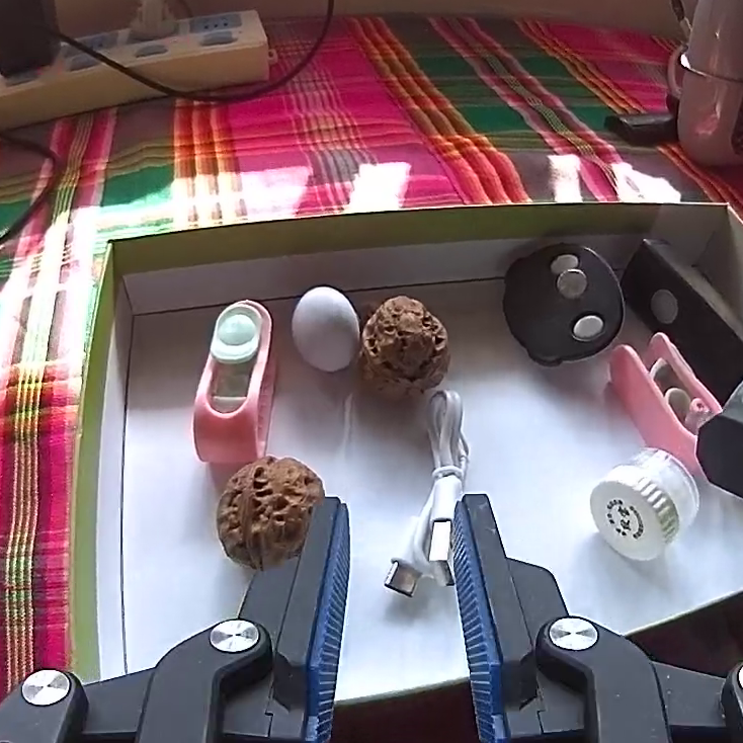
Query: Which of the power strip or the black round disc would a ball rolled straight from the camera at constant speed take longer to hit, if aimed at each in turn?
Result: the power strip
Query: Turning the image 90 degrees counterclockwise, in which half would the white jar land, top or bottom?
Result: top
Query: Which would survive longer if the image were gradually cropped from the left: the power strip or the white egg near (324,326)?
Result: the white egg
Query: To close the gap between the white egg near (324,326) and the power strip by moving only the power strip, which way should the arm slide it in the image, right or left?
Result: right
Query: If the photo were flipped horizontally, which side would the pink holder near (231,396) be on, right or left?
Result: right
